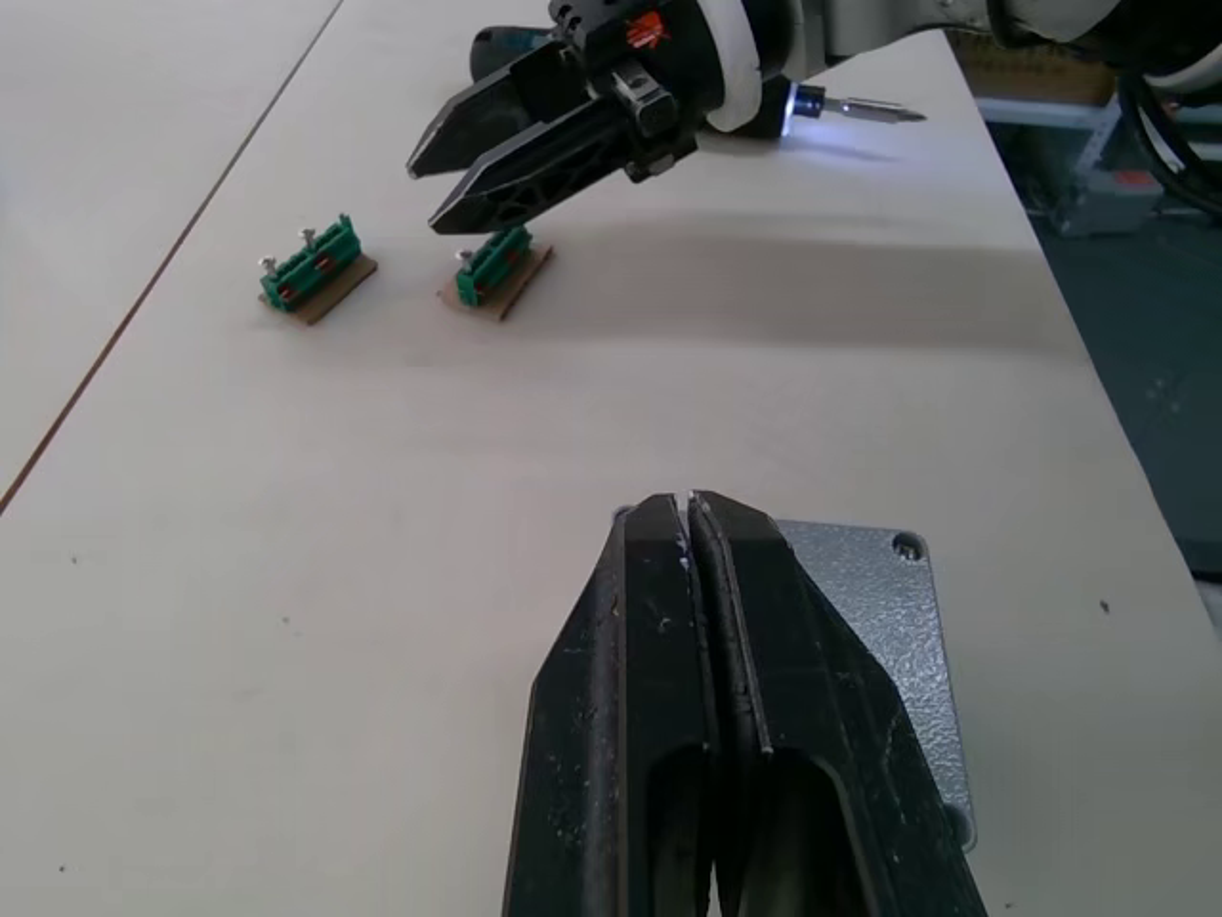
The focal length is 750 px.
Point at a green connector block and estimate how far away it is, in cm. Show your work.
Position in the image: (506, 249)
Edges: (460, 300), (525, 230)
Size in the image = √((525 − 460)² + (300 − 230)²) = 96 px
Physical size ≈ 4.1 cm
Depth = focal length × physical size ÷ size in the image = 750 × 4.1 ÷ 96 = 32.0 cm
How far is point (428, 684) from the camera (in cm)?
21.3
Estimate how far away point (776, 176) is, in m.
0.37
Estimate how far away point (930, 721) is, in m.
0.15
